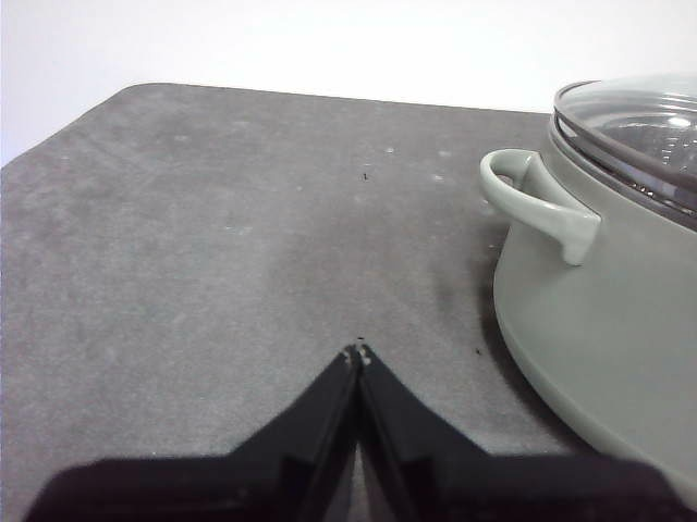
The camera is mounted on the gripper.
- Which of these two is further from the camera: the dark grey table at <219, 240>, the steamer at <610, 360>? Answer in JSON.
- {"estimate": "dark grey table"}
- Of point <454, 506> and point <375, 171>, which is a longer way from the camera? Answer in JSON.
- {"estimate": "point <375, 171>"}
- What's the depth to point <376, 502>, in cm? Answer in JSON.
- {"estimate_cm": 9.8}
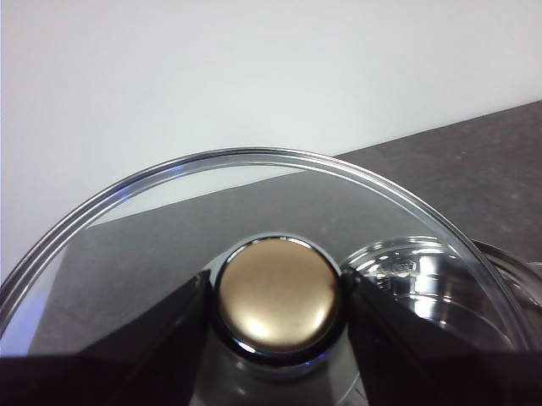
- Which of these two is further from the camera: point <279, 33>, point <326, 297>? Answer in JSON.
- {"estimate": "point <279, 33>"}
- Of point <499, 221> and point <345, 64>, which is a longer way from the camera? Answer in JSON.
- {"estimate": "point <345, 64>"}
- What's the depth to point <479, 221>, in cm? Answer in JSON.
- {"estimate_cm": 65.3}
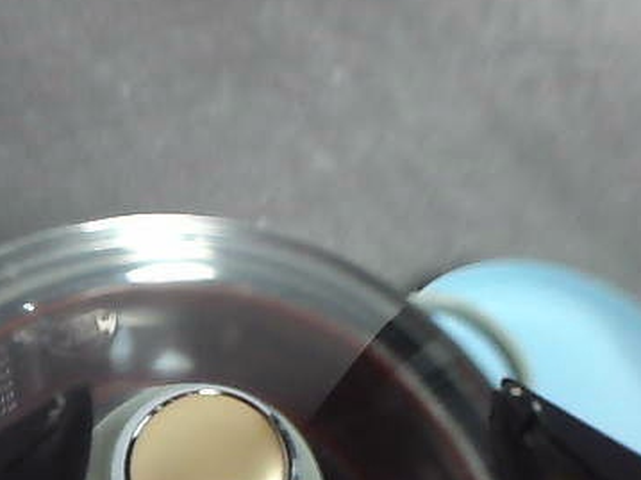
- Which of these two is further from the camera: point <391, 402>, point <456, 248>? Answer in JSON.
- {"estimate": "point <456, 248>"}
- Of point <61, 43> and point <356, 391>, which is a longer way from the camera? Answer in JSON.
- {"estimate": "point <61, 43>"}
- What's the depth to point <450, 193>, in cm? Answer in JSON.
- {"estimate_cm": 54.3}
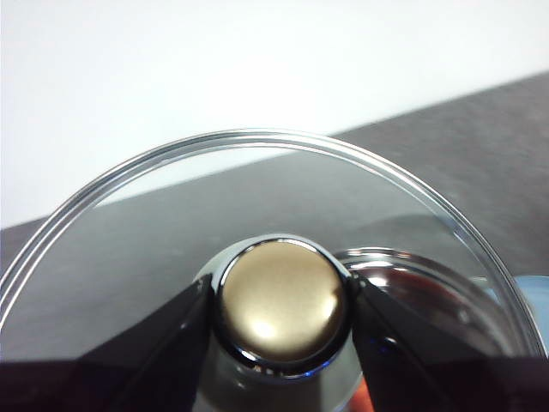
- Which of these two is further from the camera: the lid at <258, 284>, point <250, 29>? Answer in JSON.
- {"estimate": "point <250, 29>"}
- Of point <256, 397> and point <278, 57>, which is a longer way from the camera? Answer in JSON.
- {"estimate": "point <278, 57>"}
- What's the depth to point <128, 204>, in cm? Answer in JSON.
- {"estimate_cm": 76.5}
